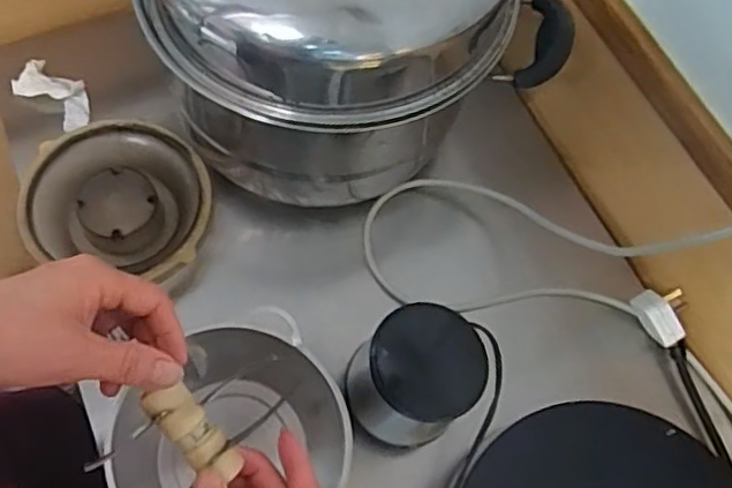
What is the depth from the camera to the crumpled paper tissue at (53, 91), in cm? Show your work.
Edges: (21, 70), (90, 120)
Real size parallel to the image plane: about 9.1 cm
Size in the image = sqrt((90 - 21)^2 + (120 - 70)^2) = 85 px
Focal length: about 680 px
Depth = focal length * real size / size in the image = 680 * 9.1 / 85 = 72.8 cm
